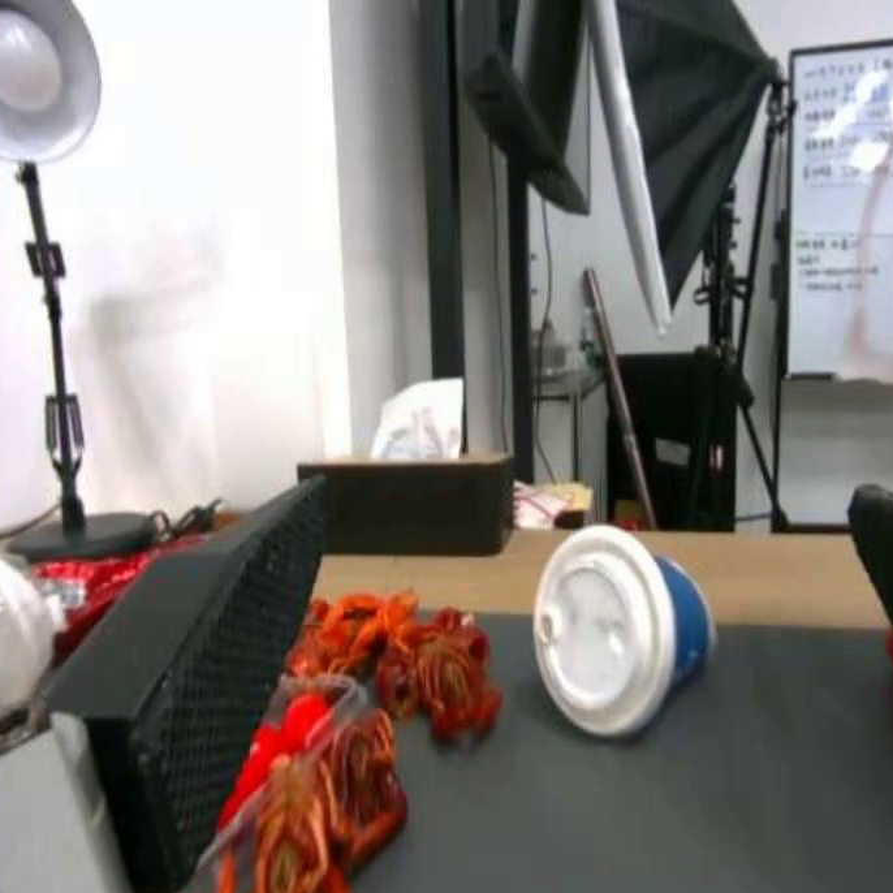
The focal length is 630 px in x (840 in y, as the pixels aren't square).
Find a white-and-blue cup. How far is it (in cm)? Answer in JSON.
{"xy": [624, 633], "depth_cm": 34.6}
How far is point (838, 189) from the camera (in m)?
2.266
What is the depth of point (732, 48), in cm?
124.5
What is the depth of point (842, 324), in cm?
232.3
